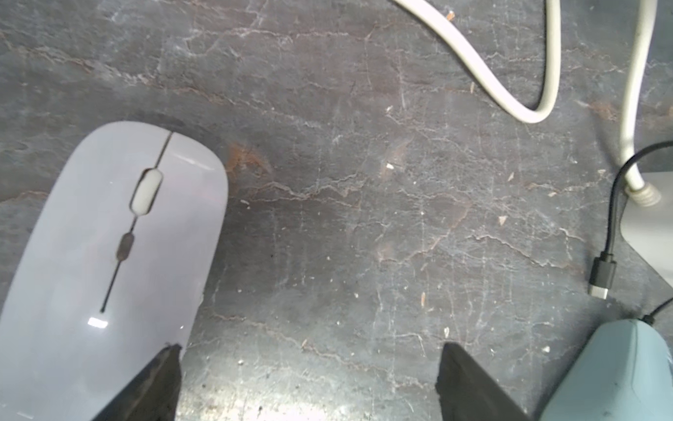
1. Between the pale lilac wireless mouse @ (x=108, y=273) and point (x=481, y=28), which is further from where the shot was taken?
Point (x=481, y=28) sits farther back.
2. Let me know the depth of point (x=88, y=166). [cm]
Its depth is about 10.3 centimetres.
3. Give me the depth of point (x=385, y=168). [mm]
167 millimetres or so.
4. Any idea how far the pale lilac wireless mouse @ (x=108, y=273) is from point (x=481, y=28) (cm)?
21.6 centimetres
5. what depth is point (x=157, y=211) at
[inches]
Roughly 4.4 inches.
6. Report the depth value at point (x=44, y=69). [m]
It's roughly 0.111 metres from the lens.
